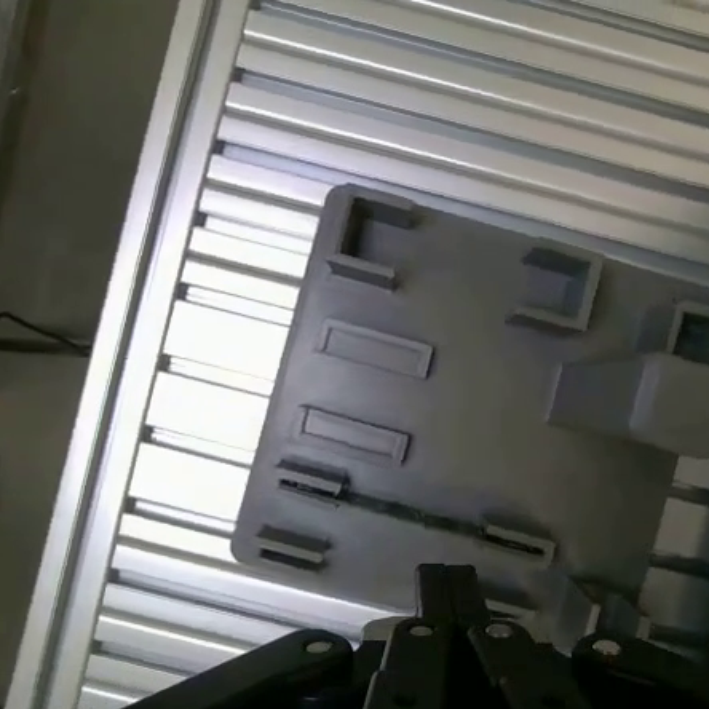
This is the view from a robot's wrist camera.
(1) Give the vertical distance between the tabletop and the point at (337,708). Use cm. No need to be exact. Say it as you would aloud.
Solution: twenty-four centimetres
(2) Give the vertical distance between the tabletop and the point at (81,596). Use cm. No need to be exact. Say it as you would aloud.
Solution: zero centimetres
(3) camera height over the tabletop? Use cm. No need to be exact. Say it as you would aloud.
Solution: thirty-four centimetres
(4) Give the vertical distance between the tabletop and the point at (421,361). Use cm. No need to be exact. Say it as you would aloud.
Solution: two centimetres
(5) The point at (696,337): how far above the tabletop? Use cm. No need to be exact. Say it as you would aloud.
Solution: three centimetres
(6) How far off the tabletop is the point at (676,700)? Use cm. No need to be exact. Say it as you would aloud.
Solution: twenty-five centimetres
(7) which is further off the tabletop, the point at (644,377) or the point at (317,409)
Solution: the point at (644,377)
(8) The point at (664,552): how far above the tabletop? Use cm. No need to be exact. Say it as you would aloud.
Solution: zero centimetres
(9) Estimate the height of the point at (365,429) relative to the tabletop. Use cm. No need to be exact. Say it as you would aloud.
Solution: two centimetres
